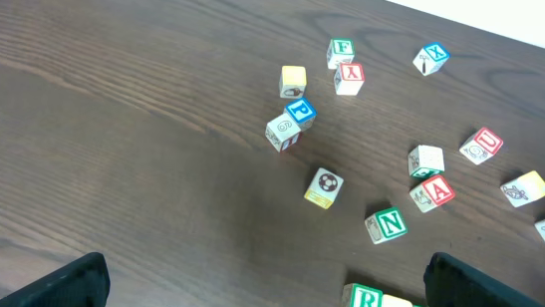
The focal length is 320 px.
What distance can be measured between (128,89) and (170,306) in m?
0.27

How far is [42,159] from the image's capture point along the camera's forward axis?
1.197 feet

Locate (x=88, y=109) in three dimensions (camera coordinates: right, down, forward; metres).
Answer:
(-0.232, -0.056, 0.400)

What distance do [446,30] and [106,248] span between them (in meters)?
0.59

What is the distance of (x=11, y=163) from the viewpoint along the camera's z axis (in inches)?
14.11

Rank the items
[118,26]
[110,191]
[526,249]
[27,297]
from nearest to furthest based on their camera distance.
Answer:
[27,297] < [110,191] < [526,249] < [118,26]

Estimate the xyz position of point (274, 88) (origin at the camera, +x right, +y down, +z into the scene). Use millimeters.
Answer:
(2, -89, 445)

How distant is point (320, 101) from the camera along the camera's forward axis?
44.4 centimetres

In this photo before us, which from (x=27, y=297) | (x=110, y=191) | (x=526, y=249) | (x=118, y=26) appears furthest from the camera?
(x=118, y=26)

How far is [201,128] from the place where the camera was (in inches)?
15.94

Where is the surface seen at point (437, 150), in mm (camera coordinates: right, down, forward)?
(198, -4, 392)

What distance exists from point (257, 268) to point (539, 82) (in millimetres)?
516

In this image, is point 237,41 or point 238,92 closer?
point 238,92

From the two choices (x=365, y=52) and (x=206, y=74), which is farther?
(x=365, y=52)

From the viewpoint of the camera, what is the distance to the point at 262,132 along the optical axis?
41.2 cm

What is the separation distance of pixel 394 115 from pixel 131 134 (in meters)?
0.34

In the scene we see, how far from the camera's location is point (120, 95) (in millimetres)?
414

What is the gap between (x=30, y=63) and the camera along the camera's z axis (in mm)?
421

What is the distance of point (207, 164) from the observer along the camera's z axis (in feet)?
1.26

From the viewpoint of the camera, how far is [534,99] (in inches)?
19.31

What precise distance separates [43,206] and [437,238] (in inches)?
17.46

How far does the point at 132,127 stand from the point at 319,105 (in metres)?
0.24

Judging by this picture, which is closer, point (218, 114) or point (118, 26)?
point (218, 114)
